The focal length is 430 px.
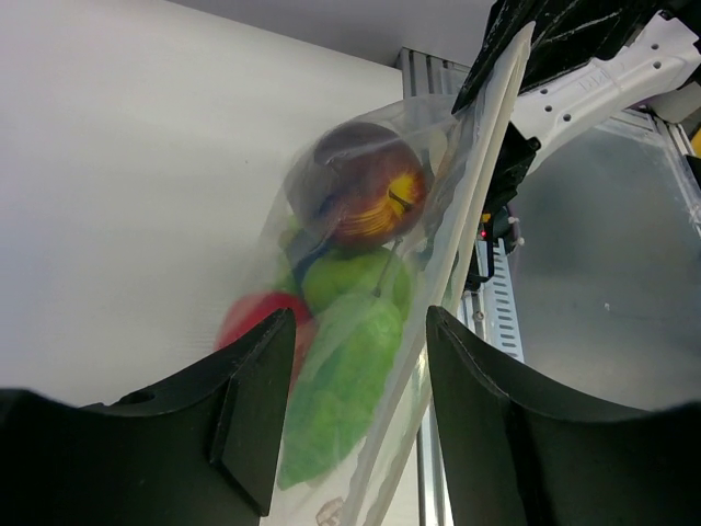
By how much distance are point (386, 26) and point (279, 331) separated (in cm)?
64.4

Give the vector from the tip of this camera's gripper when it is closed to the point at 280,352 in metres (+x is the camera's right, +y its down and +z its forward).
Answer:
(-0.023, 0.006, -0.026)

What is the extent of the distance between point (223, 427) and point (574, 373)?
1.651 ft

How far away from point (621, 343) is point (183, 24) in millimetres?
693

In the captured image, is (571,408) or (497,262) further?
(497,262)

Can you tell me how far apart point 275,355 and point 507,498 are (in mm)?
68

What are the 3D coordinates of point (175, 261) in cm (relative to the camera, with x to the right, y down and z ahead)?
(-17.0, -0.2, 40.2)

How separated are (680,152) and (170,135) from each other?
2.904 feet

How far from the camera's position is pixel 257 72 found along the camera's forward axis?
0.554m

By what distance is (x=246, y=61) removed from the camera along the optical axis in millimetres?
557

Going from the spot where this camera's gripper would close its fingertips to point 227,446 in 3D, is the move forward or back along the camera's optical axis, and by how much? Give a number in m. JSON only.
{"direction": "back", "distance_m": 0.072}

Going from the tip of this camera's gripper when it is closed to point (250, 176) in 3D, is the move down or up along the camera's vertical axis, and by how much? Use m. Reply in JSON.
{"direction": "up", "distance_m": 0.115}

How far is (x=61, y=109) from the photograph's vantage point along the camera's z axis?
44.0cm

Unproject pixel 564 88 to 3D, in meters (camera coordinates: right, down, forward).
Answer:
(0.203, -0.171, 0.413)

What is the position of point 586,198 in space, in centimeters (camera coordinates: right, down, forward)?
(34.9, -9.8, 64.3)

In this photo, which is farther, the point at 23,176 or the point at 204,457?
the point at 23,176

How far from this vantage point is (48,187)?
1.303 ft

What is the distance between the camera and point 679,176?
75.3cm

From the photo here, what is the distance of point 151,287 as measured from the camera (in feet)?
1.261

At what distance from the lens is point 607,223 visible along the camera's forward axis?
24.87 inches

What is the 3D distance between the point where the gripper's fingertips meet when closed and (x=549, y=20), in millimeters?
128

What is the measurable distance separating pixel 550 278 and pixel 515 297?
0.226 feet

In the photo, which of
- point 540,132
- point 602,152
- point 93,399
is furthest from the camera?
point 602,152

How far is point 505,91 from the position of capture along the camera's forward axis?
0.161 metres

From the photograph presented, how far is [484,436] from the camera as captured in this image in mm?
78

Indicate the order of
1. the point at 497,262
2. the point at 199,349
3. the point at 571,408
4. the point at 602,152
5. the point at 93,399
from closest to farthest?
the point at 571,408
the point at 93,399
the point at 199,349
the point at 497,262
the point at 602,152

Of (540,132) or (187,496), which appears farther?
(540,132)
